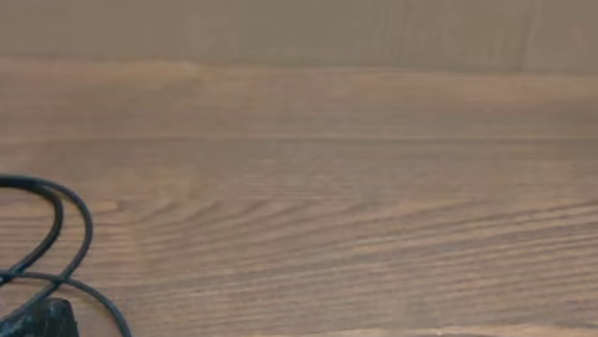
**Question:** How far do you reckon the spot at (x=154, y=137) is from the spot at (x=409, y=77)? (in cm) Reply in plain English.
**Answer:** The 3D distance between the spot at (x=154, y=137) and the spot at (x=409, y=77) comes to 28.2 centimeters.

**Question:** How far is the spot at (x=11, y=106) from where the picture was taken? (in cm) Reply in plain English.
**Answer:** The spot at (x=11, y=106) has a depth from the camera of 50.9 centimeters.

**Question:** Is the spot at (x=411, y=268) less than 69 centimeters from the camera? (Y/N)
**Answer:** Y

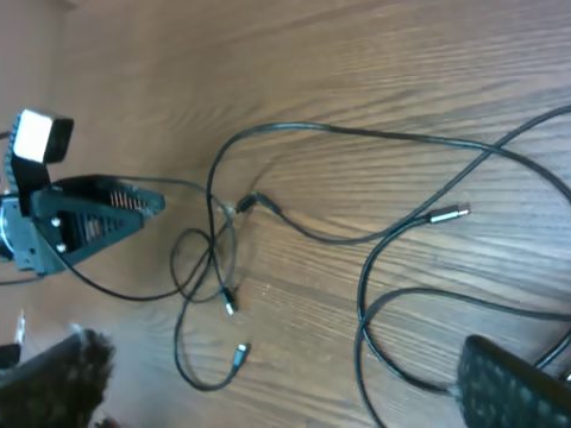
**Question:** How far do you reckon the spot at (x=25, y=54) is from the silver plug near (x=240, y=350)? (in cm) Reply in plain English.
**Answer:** The 3D distance between the spot at (x=25, y=54) and the silver plug near (x=240, y=350) comes to 82.2 centimeters.

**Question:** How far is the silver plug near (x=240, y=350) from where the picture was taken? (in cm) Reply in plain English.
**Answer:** The silver plug near (x=240, y=350) has a depth from the camera of 43.6 centimeters.

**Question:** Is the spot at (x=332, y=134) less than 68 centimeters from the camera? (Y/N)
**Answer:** Y

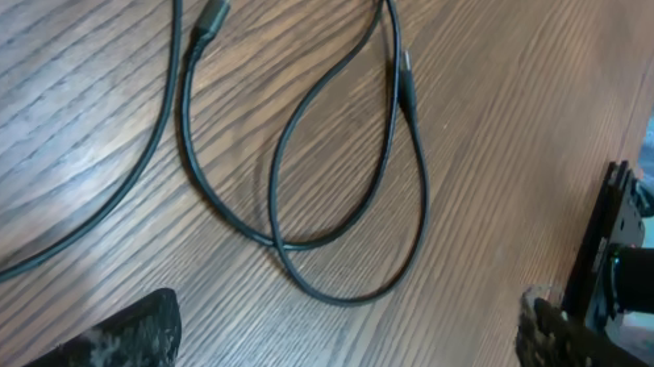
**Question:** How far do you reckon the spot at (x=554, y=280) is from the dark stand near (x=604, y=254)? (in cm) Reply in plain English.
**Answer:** The 3D distance between the spot at (x=554, y=280) and the dark stand near (x=604, y=254) comes to 6.0 centimeters.

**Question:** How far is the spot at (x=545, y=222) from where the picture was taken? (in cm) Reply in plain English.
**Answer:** The spot at (x=545, y=222) has a depth from the camera of 40.3 centimeters.

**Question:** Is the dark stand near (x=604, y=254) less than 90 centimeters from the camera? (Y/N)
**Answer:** Y

